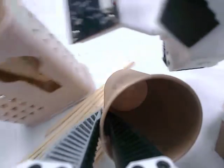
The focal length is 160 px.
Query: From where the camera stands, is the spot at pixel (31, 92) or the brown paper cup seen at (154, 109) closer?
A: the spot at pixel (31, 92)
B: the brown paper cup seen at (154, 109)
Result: B
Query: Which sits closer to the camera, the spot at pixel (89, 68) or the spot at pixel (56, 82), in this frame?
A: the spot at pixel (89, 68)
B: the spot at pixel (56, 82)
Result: B
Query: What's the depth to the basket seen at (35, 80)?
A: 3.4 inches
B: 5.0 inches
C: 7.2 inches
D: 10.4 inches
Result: C
